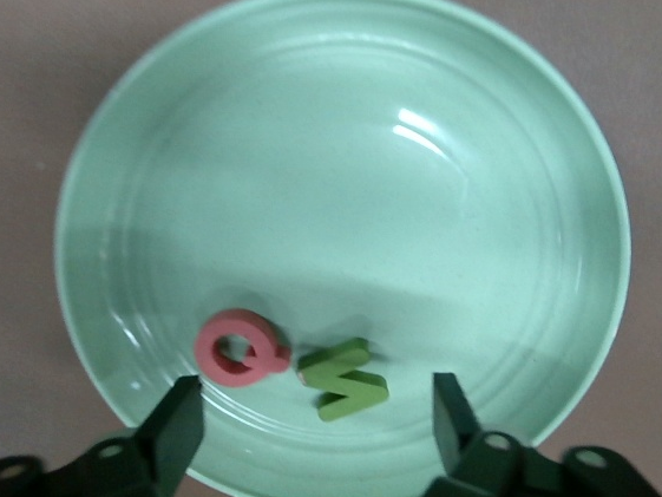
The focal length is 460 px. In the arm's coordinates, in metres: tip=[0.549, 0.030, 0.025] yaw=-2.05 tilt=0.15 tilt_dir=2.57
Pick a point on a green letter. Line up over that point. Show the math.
Green letter: at (345, 379)
Spot straight below the gripper: (321, 353)
Gap right in the image ≈ 0.009 m
Gap up in the image ≈ -0.011 m
Image right, in the arm's axes = (cos(yaw), sin(yaw)) = (cos(-2.05), sin(-2.05)) = (-0.461, -0.887)
Image up, in the arm's axes = (-sin(yaw), cos(yaw)) = (0.887, -0.461)
Move = gap right × image right + gap up × image up = 0.009 × (-0.461, -0.887) + (-0.011) × (0.887, -0.461) = (-0.014, -0.003) m
Goal = tip + move = (0.549, 0.030) + (-0.014, -0.003) = (0.535, 0.027) m
Distance to move = √((-0.014)² + (-0.003)²) = 0.014 m
Lined up already (within 0.02 m)? 0.014 < 0.02, so yes
